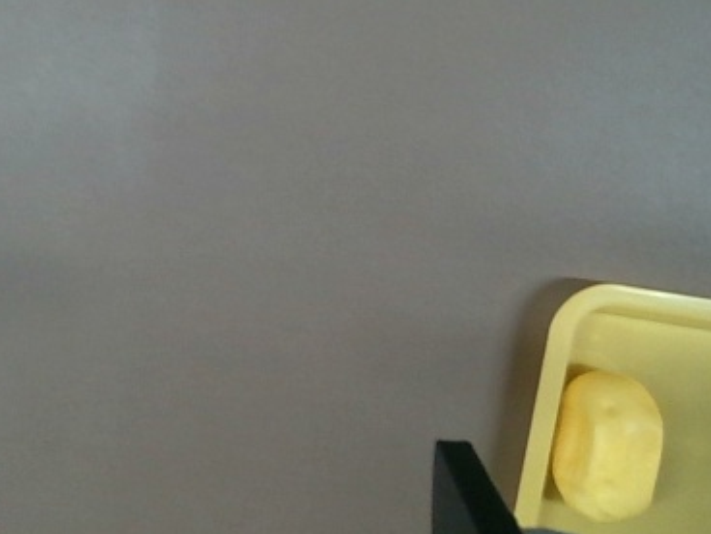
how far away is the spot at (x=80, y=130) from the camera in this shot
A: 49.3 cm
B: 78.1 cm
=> A
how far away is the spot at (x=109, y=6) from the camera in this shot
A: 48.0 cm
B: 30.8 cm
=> A
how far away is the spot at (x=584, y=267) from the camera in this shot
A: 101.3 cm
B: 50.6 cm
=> B
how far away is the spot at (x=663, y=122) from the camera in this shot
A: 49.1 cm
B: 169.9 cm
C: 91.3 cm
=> A
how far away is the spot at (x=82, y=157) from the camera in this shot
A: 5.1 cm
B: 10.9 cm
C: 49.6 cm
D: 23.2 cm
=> C
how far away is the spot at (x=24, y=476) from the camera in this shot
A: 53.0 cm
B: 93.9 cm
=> A
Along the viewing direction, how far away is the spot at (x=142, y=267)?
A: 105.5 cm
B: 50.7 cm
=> B
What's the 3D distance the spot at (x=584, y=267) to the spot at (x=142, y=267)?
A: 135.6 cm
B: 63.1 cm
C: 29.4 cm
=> C
